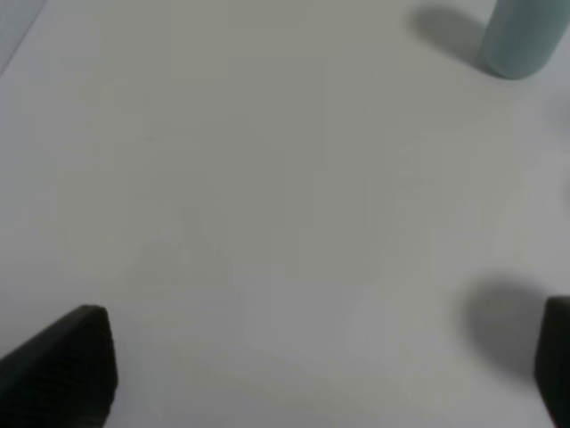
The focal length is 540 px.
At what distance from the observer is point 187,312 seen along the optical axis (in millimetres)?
310

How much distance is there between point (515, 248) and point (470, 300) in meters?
0.04

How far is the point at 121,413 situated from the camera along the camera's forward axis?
28.7 centimetres

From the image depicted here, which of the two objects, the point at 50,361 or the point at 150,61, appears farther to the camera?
the point at 150,61

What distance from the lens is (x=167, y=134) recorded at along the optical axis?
14.48 inches

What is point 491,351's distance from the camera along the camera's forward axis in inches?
11.54

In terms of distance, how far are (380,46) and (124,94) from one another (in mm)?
190

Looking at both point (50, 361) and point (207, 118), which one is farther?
point (207, 118)

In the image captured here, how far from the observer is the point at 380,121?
14.37 inches

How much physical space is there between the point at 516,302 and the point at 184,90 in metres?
0.26

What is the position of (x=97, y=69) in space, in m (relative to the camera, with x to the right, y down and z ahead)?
(-0.142, -0.109, 0.403)

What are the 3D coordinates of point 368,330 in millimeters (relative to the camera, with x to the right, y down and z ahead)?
(43, 63, 299)

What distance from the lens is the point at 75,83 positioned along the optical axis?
0.40 meters

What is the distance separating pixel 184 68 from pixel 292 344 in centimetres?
21.9

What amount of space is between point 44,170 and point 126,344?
0.447ft

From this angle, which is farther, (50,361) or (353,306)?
(353,306)

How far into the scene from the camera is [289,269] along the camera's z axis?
31.7 centimetres

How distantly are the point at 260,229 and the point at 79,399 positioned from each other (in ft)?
0.74

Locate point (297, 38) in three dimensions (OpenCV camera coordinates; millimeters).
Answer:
(6, -133, 406)

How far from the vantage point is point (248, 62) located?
0.40 metres

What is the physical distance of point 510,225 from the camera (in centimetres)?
32.7
